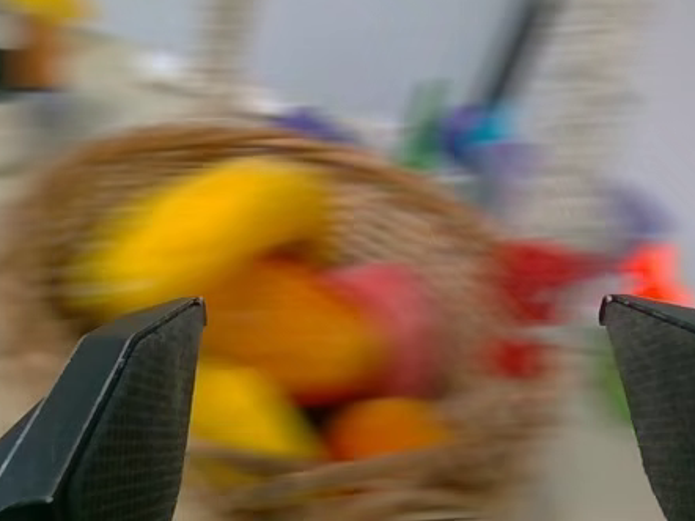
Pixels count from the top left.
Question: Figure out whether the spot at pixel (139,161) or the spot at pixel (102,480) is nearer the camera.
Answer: spot at pixel (102,480)

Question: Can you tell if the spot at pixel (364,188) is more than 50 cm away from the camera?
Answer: No

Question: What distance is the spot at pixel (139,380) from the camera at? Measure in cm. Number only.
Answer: 7.3

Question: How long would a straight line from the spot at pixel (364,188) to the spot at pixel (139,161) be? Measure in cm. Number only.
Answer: 10.7

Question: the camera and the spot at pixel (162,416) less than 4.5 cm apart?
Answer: No

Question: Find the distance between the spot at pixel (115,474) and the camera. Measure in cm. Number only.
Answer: 6.6

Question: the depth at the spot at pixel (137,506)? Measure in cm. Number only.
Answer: 7.1

